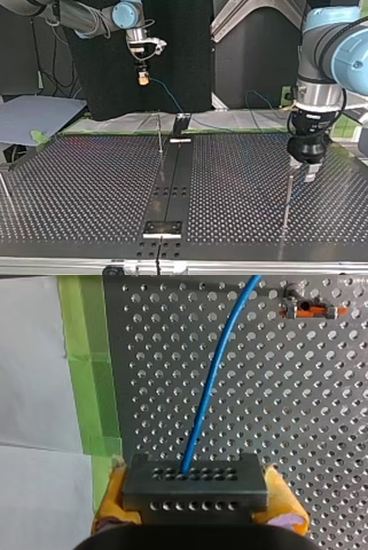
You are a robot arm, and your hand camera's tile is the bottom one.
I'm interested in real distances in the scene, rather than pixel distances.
Measured point to point, the point at <264, 338> and the point at <82, 395> are 217mm apart.
Measured point to point, the point at <170, 326> and the point at <27, 410> are 209mm apart.
Measured point to point, the point at <302, 354> and the point at <305, 499> are 176mm apart.
From where the picture was taken, the point at <170, 326> is about 430mm away.
